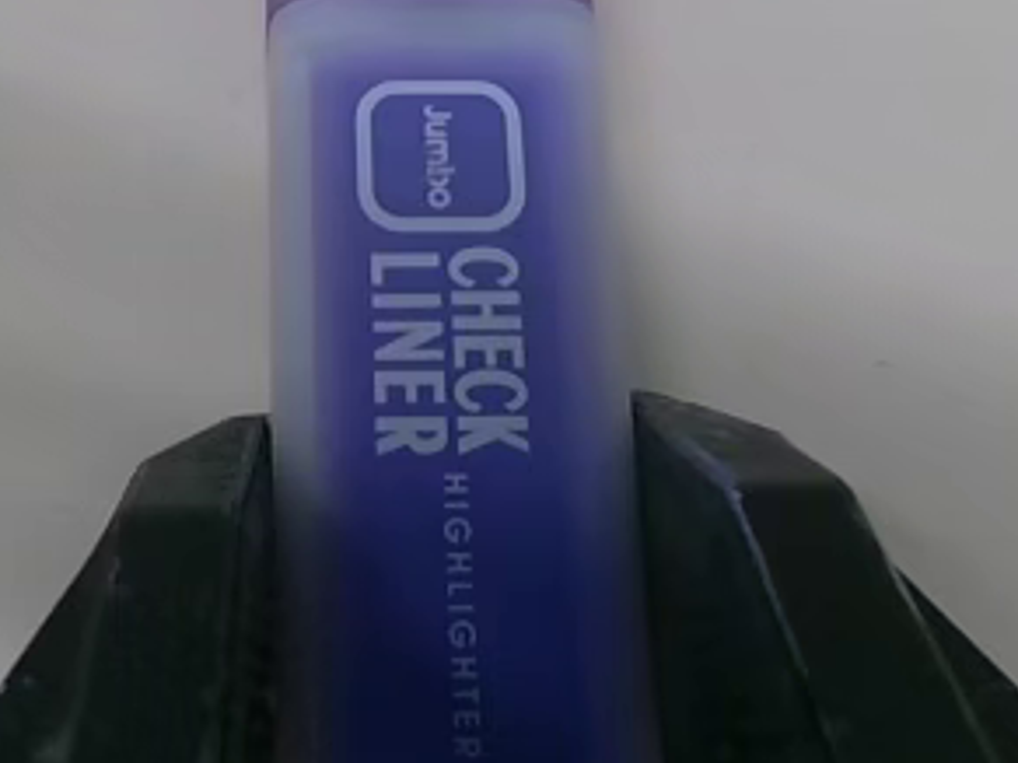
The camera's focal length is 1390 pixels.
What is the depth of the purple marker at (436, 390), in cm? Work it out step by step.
True span ≈ 2.3 cm
Edge pixels: (275, 391), (629, 389)
Span in the image = √((629 - 275)² + (391 - 389)²) = 354 px
Depth = focal length × true span / span in the image = 1390 × 2.3 / 354 = 9.0 cm
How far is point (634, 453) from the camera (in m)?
0.09
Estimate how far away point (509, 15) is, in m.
0.10
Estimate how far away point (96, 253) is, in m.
0.12
